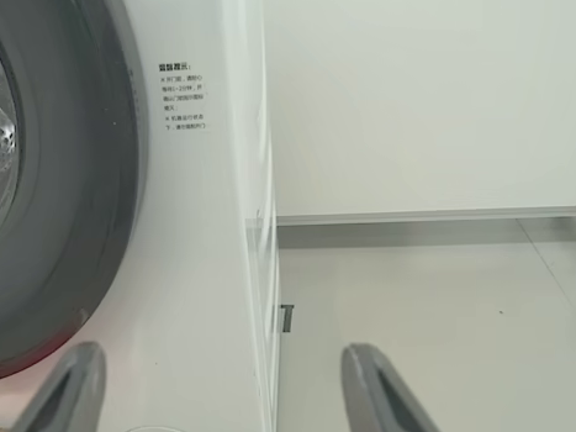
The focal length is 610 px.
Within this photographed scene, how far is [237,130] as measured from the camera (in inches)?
16.70

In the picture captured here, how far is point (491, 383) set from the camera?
2.609 ft

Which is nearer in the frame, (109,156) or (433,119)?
(109,156)

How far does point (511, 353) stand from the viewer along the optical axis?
85.0 centimetres

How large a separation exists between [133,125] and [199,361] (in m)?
0.215

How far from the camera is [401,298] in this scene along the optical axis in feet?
3.239

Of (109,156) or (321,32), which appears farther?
(321,32)

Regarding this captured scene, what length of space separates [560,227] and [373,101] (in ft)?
1.483

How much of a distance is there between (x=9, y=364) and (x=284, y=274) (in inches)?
25.59

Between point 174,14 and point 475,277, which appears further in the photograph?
point 475,277

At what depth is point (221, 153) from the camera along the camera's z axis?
0.424 meters

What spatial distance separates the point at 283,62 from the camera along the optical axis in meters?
0.987

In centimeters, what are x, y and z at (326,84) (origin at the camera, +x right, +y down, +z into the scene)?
(5.5, -20.2, 100.5)

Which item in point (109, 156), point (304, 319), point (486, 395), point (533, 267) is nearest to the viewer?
point (109, 156)

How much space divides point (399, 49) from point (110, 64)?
0.689m

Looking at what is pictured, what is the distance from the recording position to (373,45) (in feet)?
3.199

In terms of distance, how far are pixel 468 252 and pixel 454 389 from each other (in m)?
0.380

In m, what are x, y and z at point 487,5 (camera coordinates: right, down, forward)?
(0.275, -0.291, 0.949)

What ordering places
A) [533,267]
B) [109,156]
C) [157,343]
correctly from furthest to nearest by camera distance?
[533,267] > [157,343] > [109,156]

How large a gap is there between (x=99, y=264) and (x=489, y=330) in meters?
0.661

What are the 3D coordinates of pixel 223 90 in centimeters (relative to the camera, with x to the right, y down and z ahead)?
(-4.3, -8.0, 40.7)

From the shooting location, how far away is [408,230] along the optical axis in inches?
47.31

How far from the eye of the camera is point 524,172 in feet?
3.501
